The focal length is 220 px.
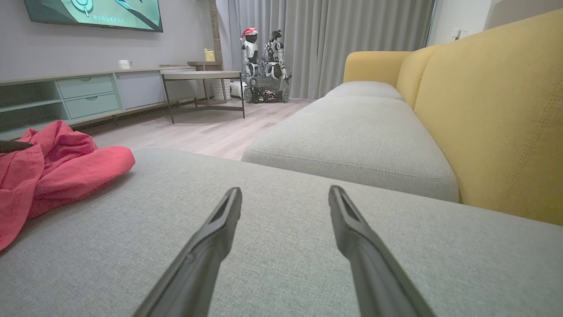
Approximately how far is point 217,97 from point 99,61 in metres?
1.475

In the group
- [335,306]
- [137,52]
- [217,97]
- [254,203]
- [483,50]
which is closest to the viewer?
[335,306]

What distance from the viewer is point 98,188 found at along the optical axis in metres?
0.324

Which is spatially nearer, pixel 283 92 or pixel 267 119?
pixel 267 119

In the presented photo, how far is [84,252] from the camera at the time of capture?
214 millimetres

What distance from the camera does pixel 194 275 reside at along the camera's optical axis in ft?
0.209

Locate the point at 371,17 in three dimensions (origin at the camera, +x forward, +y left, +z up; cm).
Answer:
(290.1, -123.2, 217.4)

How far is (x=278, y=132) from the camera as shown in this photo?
657 mm

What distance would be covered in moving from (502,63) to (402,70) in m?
1.957

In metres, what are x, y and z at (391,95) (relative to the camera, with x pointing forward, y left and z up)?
(1.497, -0.768, 0.562)

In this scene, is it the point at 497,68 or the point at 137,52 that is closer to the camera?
the point at 497,68

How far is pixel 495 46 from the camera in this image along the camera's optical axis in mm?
482

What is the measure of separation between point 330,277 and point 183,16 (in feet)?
11.833

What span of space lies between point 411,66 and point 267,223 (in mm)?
1847

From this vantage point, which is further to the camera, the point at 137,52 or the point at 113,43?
the point at 137,52

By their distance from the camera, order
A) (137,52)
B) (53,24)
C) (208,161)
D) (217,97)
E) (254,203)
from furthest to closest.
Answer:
(217,97) > (137,52) > (53,24) > (208,161) > (254,203)

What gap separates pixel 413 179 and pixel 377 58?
240.8 cm

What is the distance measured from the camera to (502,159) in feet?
1.271

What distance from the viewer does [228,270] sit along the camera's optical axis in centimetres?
19.2

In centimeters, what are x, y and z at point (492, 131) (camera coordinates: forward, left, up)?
(42.0, -42.6, 9.1)

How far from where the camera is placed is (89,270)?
19.6 cm

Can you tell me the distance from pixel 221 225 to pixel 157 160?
0.430 metres

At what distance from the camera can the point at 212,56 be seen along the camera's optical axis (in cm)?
287.9
